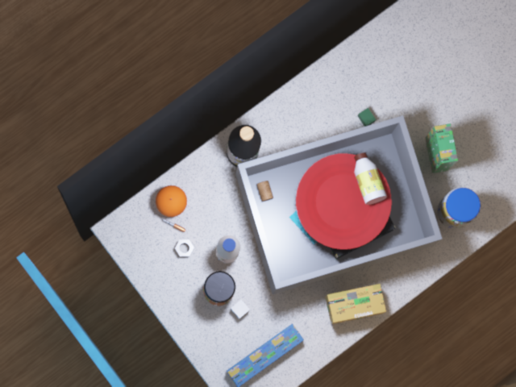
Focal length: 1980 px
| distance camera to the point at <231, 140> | 4.53 metres |
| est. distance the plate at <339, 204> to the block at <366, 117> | 0.24 metres |
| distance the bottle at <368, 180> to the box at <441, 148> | 0.18 metres |
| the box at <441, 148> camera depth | 4.57 metres |
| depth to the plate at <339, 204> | 4.63 metres |
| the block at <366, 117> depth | 4.72 metres |
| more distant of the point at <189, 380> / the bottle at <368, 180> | The point at <189, 380> |
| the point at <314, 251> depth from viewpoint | 4.71 metres |
